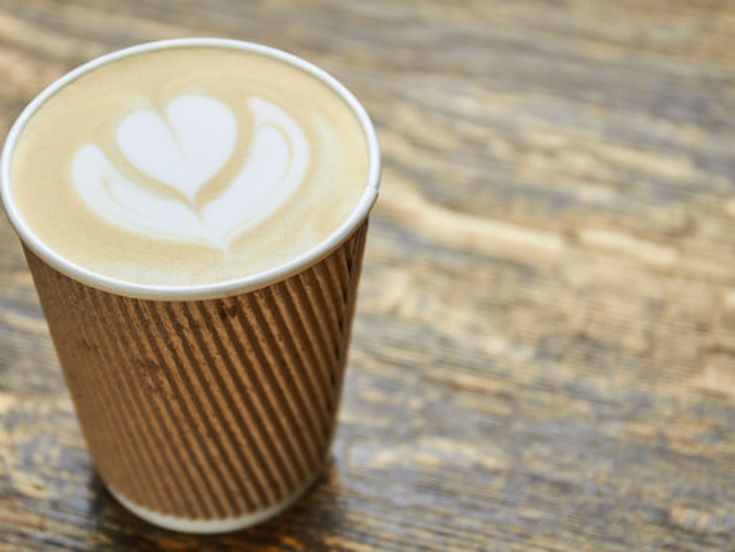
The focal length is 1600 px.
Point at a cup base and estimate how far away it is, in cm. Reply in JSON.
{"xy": [210, 523], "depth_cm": 40.6}
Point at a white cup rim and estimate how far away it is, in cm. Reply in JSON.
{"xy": [204, 287], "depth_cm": 33.2}
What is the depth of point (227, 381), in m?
0.359
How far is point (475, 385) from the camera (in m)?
0.446
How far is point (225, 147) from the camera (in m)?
0.365
